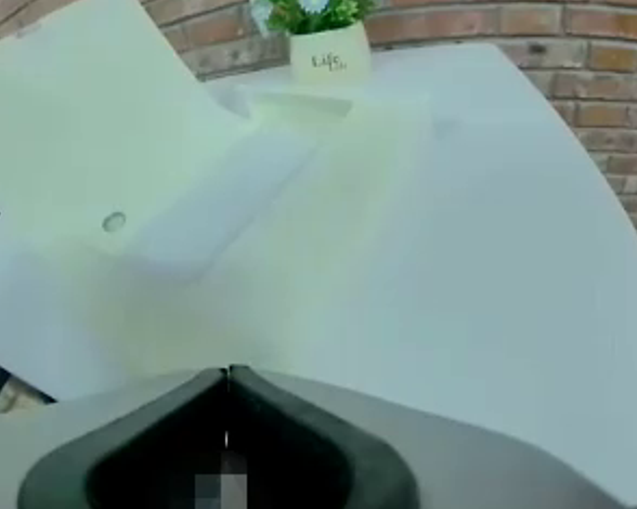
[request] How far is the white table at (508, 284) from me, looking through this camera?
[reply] 22.0 cm
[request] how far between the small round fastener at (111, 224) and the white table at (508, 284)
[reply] 36.1 cm
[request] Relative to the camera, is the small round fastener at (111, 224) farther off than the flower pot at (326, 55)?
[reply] no
